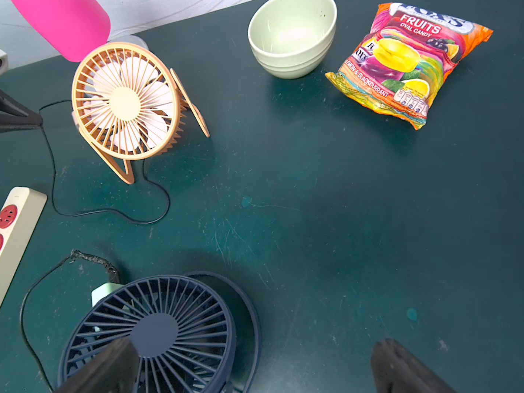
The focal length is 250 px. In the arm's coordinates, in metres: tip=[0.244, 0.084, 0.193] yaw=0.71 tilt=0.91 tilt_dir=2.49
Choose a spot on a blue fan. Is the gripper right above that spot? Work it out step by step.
Blue fan: at (155, 335)
Going straight down, the gripper lands at: (294, 340)
Offset right in the picture ~ -0.104 m
Offset up in the picture ~ 0.004 m
Picture right, in the arm's axes = (cos(yaw), sin(yaw)) = (cos(0.71), sin(0.71)) = (0.758, 0.652)
Picture up, in the arm's axes = (-sin(yaw), cos(yaw)) = (-0.652, 0.758)
Move = offset right * picture right + offset up * picture up = -0.104 * (0.758, 0.652) + 0.004 * (-0.652, 0.758) = (-0.081, -0.065) m
Target = tip + move = (0.244, 0.084) + (-0.081, -0.065) = (0.163, 0.019) m
Length of the move = sqrt((-0.081)**2 + (-0.065)**2) = 0.104 m
Lined up (within 0.02 m)? 0.104 >= 0.02, so no
